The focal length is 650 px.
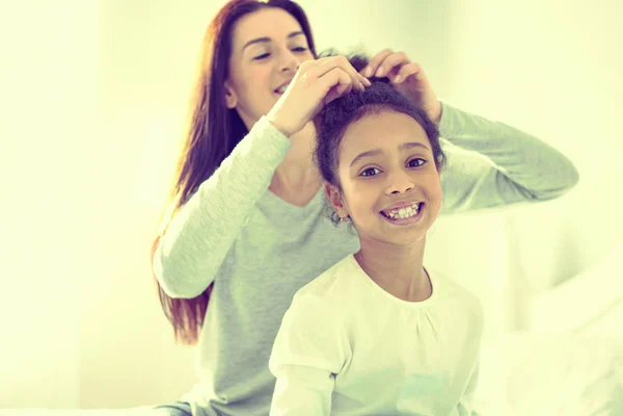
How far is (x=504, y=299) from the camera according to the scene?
6.75 feet

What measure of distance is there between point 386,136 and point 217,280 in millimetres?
494

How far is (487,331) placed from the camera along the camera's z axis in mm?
2383

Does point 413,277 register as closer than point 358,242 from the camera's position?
Yes

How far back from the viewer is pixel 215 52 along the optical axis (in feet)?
4.56

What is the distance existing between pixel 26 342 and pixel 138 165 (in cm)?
70

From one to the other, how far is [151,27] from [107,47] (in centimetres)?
18

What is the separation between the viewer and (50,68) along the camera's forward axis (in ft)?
6.53

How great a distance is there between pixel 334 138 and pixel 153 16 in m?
1.56

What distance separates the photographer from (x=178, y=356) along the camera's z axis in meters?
2.39

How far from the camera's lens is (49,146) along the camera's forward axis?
199cm

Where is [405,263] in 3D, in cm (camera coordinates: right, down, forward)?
(14, 9, 100)

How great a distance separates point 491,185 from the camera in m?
1.37

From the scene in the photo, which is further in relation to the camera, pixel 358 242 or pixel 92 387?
pixel 92 387

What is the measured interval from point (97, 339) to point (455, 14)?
6.09 ft

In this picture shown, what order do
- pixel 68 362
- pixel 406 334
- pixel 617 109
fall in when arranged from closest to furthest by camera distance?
pixel 406 334 → pixel 617 109 → pixel 68 362

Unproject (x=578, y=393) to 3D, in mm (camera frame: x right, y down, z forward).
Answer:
(494, 342, 1203)

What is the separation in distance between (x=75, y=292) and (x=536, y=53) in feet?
5.50

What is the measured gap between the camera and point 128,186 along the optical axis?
2.29 m

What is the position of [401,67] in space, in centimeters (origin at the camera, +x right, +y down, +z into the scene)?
(15, -23, 109)

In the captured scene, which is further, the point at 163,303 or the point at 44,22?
the point at 44,22

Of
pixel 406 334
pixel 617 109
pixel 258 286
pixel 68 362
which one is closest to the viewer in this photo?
pixel 406 334

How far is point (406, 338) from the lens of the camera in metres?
0.93
